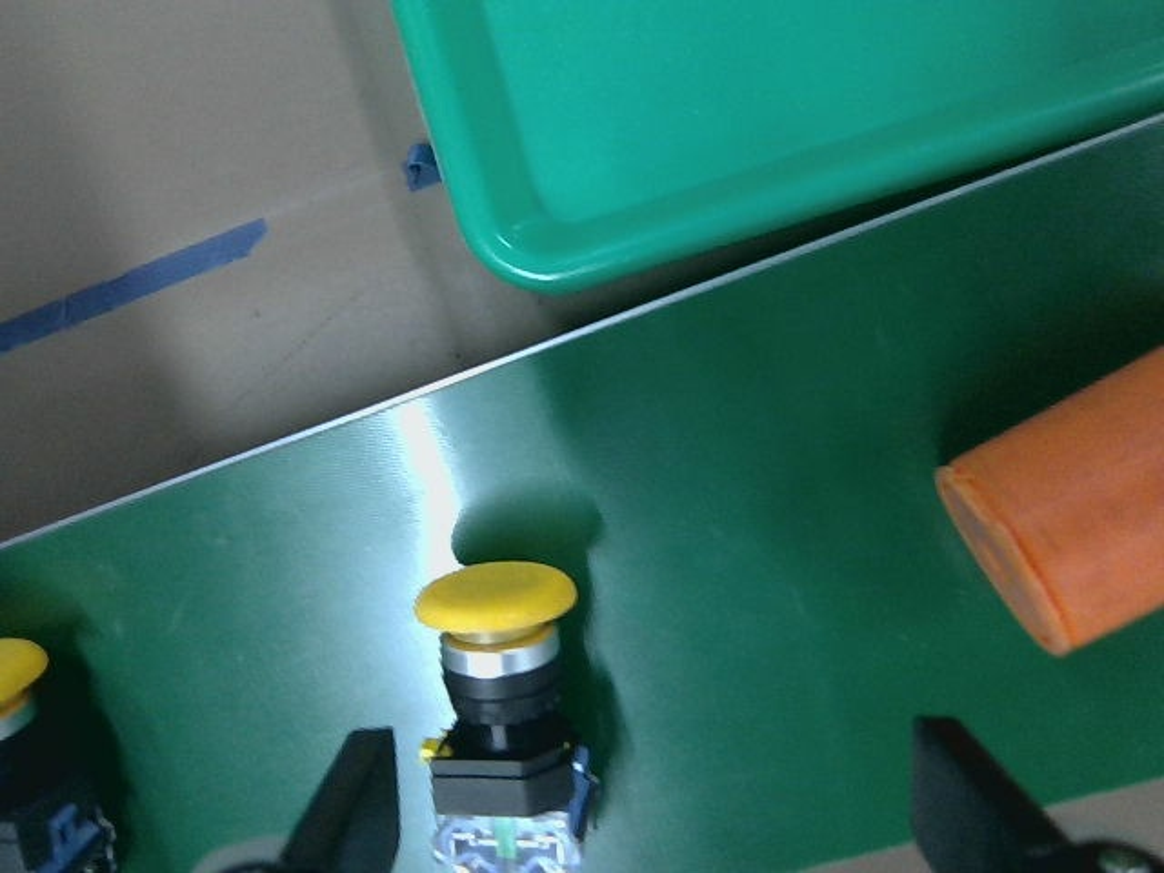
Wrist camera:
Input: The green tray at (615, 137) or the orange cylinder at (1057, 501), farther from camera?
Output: the green tray
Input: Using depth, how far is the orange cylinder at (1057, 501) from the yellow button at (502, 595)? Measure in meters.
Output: 0.118 m
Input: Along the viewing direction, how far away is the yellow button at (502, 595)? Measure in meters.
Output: 0.196 m
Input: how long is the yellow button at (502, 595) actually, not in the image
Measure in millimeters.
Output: 37 mm
